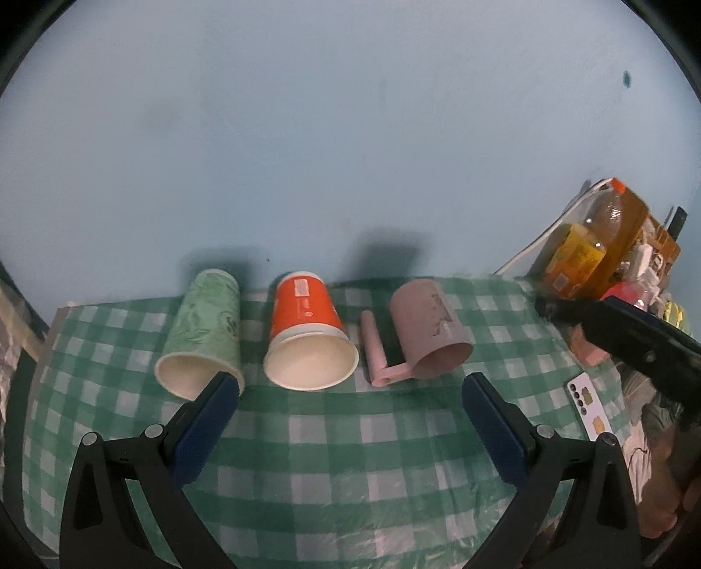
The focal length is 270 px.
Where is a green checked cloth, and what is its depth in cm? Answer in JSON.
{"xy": [354, 473], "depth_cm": 21.3}
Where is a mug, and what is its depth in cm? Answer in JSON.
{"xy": [434, 344], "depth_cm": 24.6}
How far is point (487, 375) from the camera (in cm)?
30.0
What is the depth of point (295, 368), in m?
0.262
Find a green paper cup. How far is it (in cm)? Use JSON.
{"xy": [200, 346], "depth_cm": 19.4}
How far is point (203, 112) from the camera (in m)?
0.176
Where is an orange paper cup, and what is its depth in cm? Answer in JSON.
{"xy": [310, 354], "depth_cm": 26.8}
